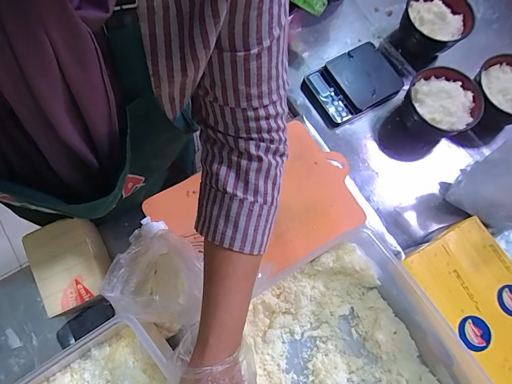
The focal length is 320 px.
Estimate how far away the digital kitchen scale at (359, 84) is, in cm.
67.7
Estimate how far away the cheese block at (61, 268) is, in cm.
51.7
